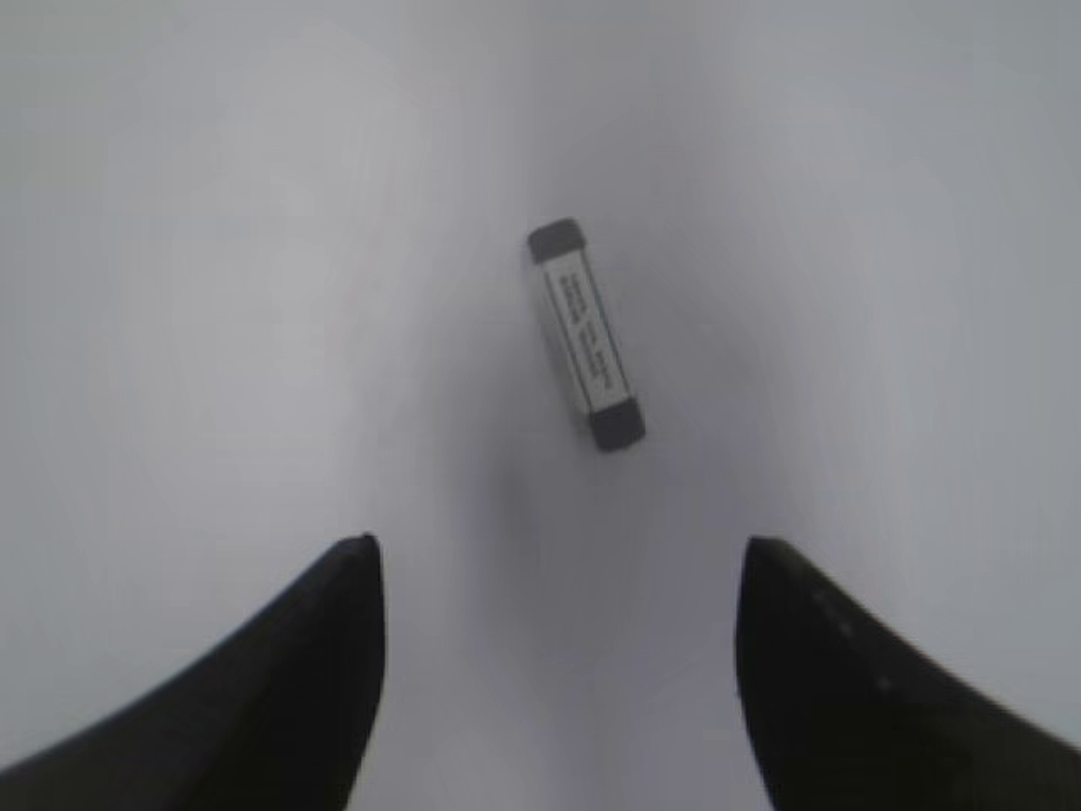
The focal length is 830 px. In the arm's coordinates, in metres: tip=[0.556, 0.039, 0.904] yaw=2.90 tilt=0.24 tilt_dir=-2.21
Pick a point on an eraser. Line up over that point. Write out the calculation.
Eraser: at (602, 392)
Where the gripper would land: (511, 432)
Gap right in the image ≈ 0.026 m
Gap up in the image ≈ 0.013 m
Image right, in the arm's axes = (cos(yaw), sin(yaw)) = (cos(2.90), sin(2.90)) = (-0.971, 0.239)
Image up, in the arm's axes = (-sin(yaw), cos(yaw)) = (-0.239, -0.971)
Move = gap right × image right + gap up × image up = 0.026 × (-0.971, 0.239) + 0.013 × (-0.239, -0.971) = (-0.028, -0.006) m
Target = tip + move = (0.556, 0.039) + (-0.028, -0.006) = (0.528, 0.033) m
Length of the move = √((-0.028)² + (-0.006)²) = 0.029 m
Lined up before the move (within 0.02 m)? 0.029 ≥ 0.02, so no
